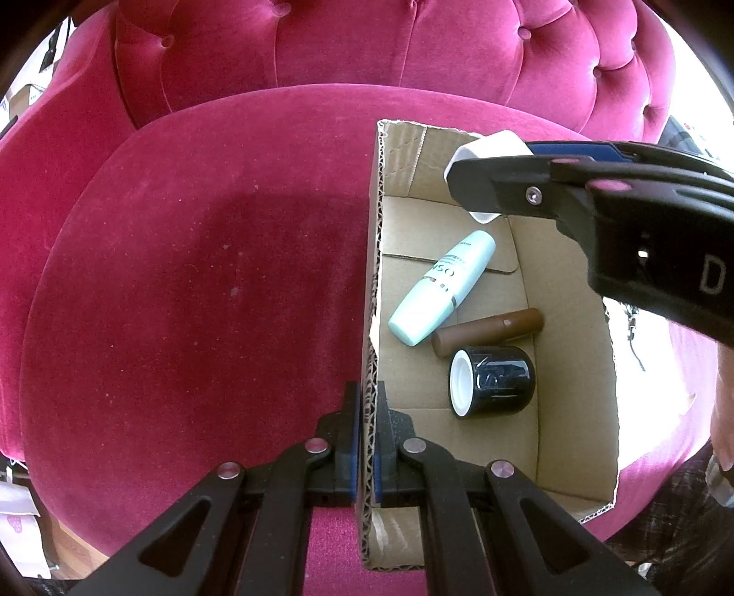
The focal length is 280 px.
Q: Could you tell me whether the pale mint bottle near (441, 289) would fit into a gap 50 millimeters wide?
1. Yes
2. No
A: 1.
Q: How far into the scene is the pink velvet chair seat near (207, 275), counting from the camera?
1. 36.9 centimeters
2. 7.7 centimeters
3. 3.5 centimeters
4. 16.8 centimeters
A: 4.
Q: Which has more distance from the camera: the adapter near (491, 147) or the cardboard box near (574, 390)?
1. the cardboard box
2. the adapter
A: 1.
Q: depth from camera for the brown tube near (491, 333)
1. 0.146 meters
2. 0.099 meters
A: 1.
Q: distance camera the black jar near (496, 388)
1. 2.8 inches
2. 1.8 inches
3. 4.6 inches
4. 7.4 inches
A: 3.
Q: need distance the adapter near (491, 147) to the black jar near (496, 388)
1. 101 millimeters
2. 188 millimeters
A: 1.
